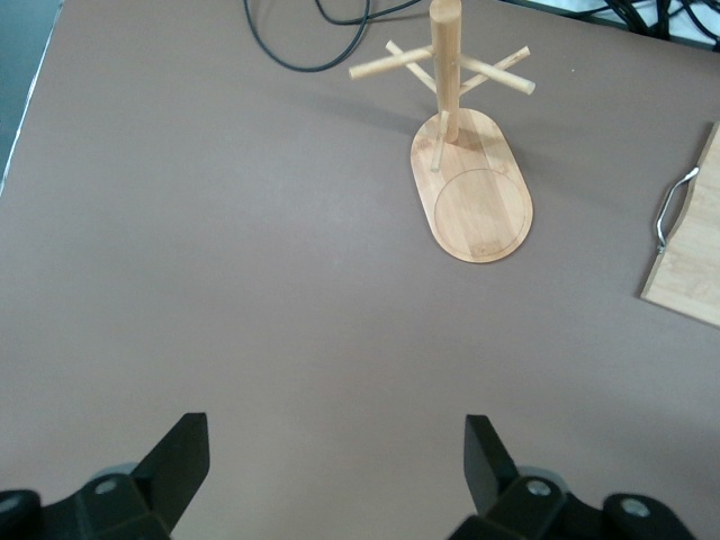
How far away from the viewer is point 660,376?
1.810 feet

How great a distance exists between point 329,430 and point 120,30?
2.387 ft

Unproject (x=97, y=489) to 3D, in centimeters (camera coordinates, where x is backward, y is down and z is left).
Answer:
(-10.2, 5.1, 6.3)

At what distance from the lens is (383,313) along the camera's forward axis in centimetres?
62.2

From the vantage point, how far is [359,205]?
0.633 metres

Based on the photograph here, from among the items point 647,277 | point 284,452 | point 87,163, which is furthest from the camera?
point 87,163

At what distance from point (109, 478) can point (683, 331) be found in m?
0.645

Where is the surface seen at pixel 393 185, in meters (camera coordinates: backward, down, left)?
(-0.625, -0.128, -0.042)

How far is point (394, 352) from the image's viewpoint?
0.617 meters

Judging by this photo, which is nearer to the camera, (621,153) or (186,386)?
(621,153)

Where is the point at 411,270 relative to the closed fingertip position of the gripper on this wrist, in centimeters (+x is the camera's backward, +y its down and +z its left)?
(-45.2, -6.8, -7.7)

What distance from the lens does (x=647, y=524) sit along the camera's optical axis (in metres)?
0.091

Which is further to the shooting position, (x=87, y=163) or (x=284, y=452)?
(x=87, y=163)

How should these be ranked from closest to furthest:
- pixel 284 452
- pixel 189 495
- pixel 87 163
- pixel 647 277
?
1. pixel 189 495
2. pixel 647 277
3. pixel 284 452
4. pixel 87 163

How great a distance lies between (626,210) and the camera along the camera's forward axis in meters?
0.565

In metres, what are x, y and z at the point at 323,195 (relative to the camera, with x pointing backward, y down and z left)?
(-0.644, -0.117, 0.059)

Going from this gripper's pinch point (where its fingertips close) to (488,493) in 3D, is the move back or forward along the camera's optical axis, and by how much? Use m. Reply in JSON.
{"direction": "back", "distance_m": 0.043}

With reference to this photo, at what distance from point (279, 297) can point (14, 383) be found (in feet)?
1.641

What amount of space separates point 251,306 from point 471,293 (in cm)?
32.5

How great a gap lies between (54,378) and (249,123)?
53.3 centimetres

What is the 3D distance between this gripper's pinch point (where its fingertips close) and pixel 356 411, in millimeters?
479

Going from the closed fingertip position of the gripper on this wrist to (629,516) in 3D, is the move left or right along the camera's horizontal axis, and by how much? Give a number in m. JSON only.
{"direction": "right", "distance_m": 0.068}

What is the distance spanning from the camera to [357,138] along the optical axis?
63.7cm

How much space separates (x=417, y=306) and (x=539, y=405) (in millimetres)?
207

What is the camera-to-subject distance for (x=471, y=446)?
141 mm

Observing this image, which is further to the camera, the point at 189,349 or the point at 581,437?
the point at 189,349

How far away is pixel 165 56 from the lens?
70.0 centimetres
